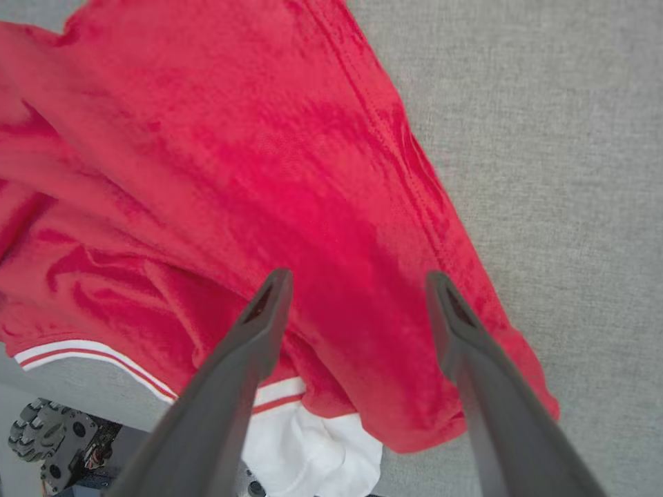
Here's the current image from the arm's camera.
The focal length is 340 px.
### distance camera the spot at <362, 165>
0.167 m.

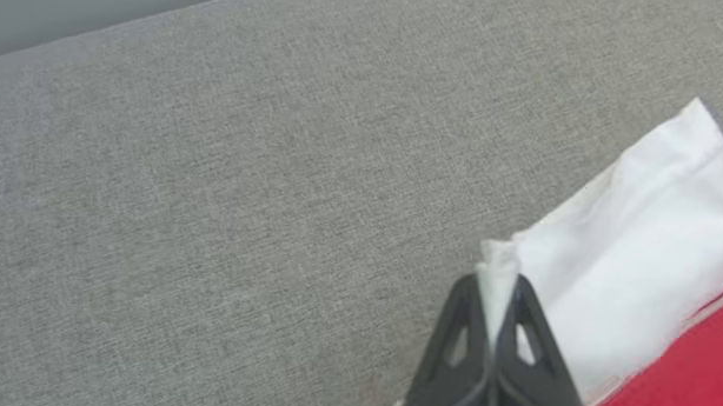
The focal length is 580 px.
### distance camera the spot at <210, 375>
0.206 m.

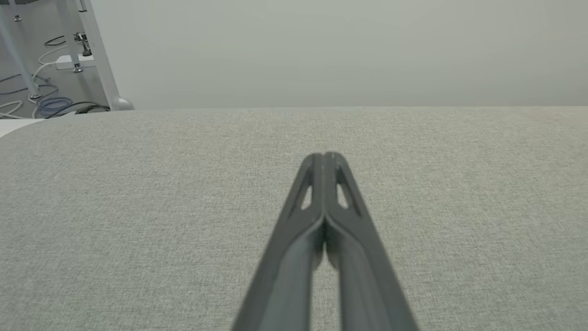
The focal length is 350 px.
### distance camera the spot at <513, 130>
0.404 m.

